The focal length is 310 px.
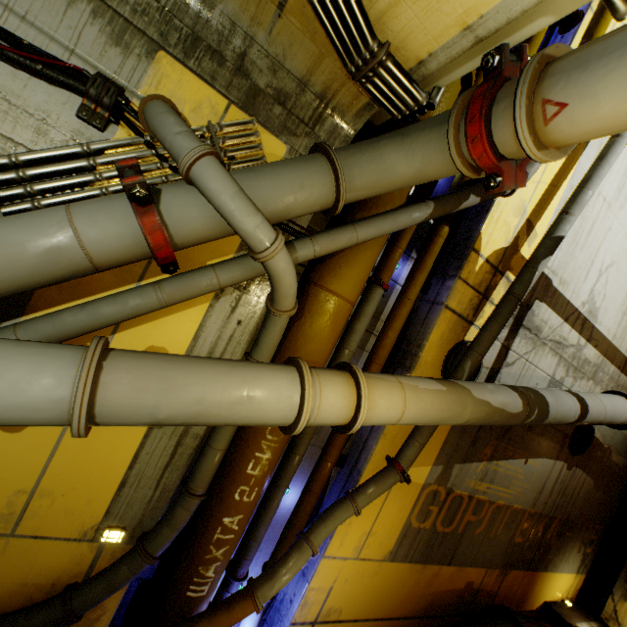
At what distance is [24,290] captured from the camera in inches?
83.7

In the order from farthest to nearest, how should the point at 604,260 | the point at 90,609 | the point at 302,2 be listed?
the point at 604,260 > the point at 90,609 > the point at 302,2

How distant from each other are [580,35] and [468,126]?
15.9 ft

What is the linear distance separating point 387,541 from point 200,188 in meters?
5.70

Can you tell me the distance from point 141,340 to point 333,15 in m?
3.13

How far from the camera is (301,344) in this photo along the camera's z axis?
11.4 ft

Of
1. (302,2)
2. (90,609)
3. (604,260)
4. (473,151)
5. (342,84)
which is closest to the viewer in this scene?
(473,151)

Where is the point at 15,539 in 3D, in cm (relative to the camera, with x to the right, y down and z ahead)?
(-275, 208, 289)

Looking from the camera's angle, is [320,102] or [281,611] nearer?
[320,102]

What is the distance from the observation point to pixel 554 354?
6.04 metres

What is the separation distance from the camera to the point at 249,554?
403 centimetres

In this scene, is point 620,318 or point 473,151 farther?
point 620,318

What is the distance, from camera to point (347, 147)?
284cm

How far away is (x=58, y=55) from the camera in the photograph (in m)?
2.41

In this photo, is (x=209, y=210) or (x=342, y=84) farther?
(x=342, y=84)

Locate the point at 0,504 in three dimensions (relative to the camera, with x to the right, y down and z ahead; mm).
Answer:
(-2789, 1698, 2793)

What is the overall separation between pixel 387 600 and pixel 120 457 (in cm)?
515

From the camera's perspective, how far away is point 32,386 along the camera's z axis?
174 cm

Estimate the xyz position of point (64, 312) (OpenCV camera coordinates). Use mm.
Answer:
(-1945, -11, 2445)

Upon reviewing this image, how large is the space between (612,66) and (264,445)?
3.87 meters

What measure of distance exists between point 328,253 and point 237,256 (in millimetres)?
938

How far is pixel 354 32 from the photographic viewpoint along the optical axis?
7.79 ft

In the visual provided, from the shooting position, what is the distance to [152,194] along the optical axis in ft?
7.41
